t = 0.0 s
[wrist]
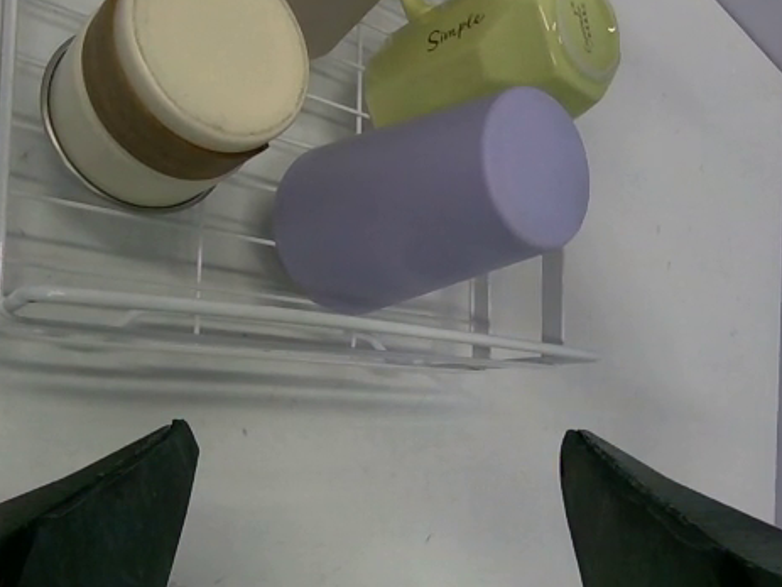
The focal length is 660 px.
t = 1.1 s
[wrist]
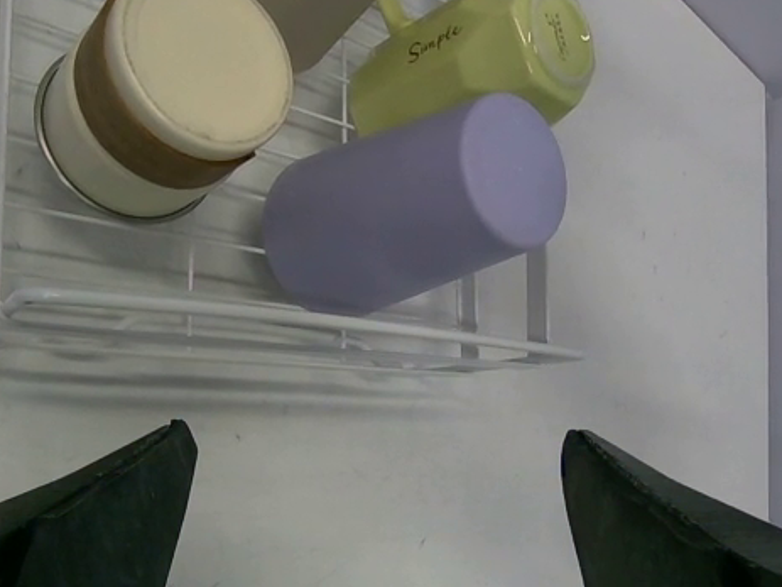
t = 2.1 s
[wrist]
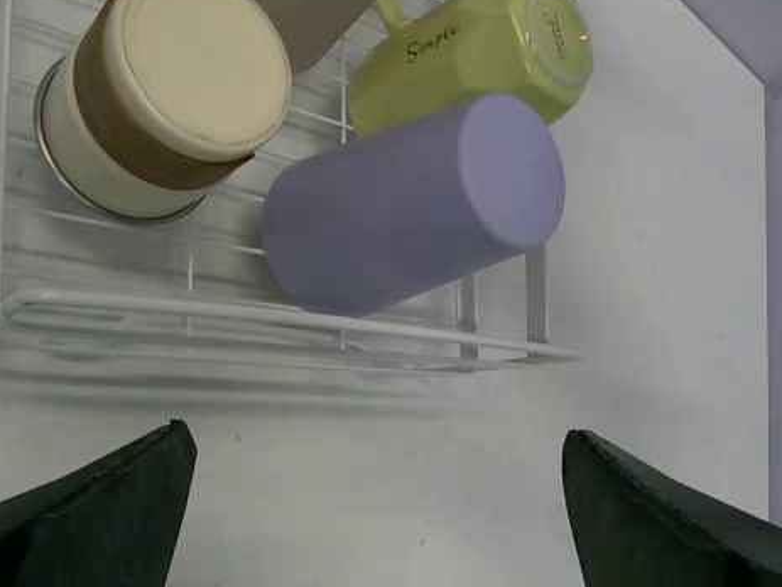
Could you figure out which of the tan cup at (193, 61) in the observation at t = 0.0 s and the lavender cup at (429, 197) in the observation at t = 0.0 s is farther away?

the lavender cup

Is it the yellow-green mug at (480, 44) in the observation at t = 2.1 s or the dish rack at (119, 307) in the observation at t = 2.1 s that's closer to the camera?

the dish rack

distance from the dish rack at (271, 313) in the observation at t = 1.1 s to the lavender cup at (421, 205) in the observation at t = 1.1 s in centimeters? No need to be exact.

approx. 7 cm

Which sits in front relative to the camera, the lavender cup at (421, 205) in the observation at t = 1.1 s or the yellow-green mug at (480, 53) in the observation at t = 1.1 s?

the lavender cup

